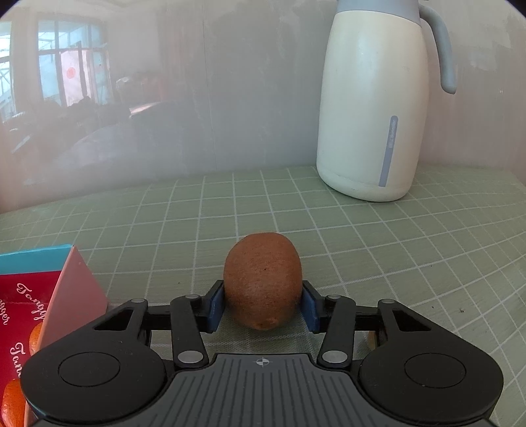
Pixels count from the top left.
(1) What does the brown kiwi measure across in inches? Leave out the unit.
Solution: 1.6
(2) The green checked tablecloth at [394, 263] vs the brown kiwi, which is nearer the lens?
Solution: brown kiwi
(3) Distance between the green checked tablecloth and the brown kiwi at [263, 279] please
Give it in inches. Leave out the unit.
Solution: 4.9
